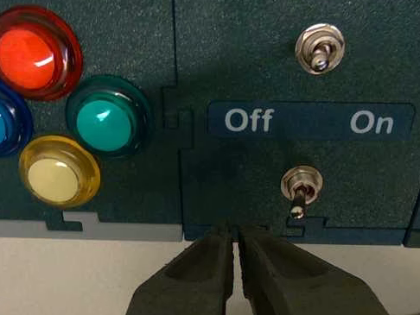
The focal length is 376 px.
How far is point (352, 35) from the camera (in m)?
0.126
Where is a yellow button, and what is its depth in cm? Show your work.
Position in the image: (54, 180)
Edge pixels: (28, 144), (89, 199)
Apparent span = sqrt((89 - 28)^2 + (199 - 144)^2) = 82 px
Actual span ≈ 3.2 cm
Distance = focal length * actual span / apparent span = 376 * 3.2 / 82 = 14.7 cm
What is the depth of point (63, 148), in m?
0.145
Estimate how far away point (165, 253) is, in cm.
28.7
